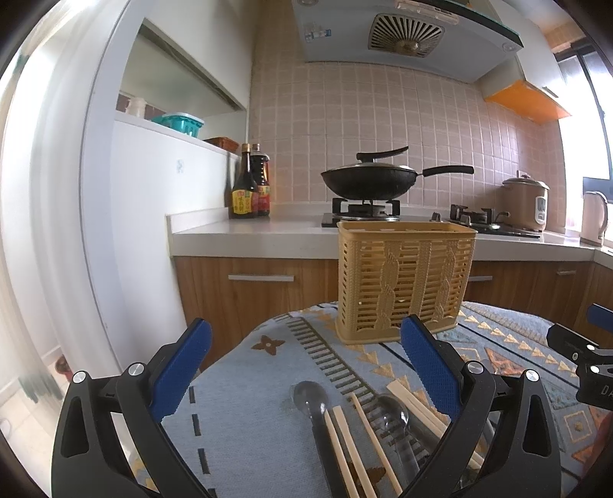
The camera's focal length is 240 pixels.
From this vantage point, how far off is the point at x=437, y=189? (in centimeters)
94.4 centimeters
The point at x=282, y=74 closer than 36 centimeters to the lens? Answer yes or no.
no
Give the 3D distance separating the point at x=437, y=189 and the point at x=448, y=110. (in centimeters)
42.6 centimeters
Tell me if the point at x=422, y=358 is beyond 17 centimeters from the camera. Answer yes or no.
no
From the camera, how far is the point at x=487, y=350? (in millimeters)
223 millimeters
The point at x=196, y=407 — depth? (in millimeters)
173 millimeters
